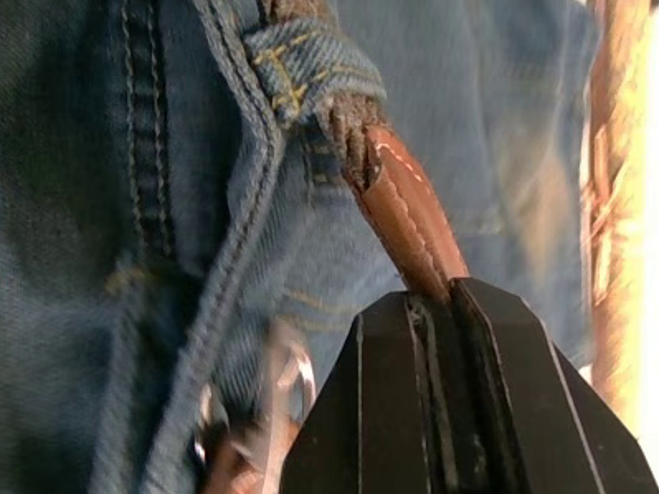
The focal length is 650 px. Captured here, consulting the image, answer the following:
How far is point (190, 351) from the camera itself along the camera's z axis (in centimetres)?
9.5

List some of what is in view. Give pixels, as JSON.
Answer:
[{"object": "silver buckle", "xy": [265, 418]}]

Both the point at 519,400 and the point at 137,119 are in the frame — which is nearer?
the point at 519,400

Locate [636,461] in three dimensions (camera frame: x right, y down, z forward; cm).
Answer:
(2.9, 2.0, 5.8)

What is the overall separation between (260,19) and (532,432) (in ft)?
0.21

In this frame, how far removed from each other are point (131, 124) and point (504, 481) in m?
0.10

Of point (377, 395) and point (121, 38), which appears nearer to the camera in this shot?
point (377, 395)

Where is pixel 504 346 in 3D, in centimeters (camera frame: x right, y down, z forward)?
(1.9, 1.1, 6.9)

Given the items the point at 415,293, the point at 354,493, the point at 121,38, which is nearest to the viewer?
the point at 354,493

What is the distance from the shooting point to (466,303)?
79mm

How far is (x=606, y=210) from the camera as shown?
0.56 metres

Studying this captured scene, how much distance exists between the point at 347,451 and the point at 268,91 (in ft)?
0.16

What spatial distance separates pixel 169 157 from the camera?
126 millimetres

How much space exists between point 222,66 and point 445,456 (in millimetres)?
58

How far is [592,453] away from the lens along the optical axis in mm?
58

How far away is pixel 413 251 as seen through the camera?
3.38 inches

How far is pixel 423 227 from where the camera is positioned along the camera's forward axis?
0.285 feet

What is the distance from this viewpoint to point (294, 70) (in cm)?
8.7
